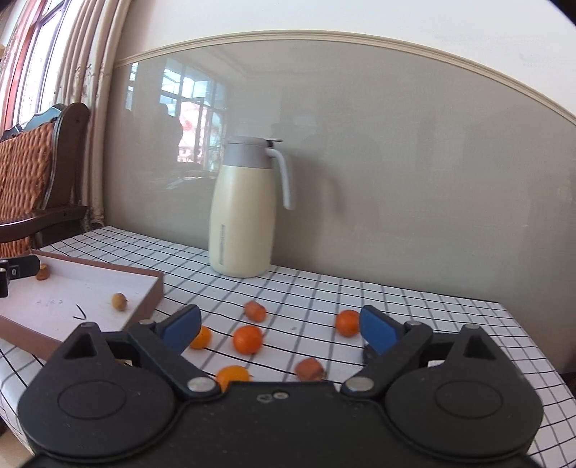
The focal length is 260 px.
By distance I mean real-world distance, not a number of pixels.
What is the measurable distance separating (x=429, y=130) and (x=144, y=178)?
2.545 feet

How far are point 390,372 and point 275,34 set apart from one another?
2.374 ft

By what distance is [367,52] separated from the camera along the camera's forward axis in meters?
0.483

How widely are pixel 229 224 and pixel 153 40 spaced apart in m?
0.716

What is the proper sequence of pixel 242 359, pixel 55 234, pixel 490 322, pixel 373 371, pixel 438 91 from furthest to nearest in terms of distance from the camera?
pixel 55 234
pixel 438 91
pixel 490 322
pixel 242 359
pixel 373 371

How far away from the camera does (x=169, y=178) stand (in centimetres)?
69.2

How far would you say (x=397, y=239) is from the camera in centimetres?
57.9

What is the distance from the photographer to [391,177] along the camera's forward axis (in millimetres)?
550

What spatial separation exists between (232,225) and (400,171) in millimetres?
381

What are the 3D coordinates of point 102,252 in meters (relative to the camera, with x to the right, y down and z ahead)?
(-0.438, 0.018, 0.554)

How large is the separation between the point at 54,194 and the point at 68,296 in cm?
48.8

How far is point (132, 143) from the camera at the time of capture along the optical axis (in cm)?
69.9

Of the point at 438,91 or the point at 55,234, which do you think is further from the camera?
the point at 55,234

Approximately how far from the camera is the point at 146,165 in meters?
0.702

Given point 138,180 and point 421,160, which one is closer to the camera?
point 421,160

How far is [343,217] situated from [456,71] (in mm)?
474

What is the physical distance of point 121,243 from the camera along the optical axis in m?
0.626

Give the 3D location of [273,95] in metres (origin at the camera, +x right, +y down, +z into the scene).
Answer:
(-0.019, -0.354, 0.567)

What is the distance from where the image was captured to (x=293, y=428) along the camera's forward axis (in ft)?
0.144

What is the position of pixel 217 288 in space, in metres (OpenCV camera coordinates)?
(-0.120, 0.081, 0.492)

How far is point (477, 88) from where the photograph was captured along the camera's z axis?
430 mm

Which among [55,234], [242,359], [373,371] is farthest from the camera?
[55,234]

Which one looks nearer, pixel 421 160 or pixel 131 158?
pixel 421 160
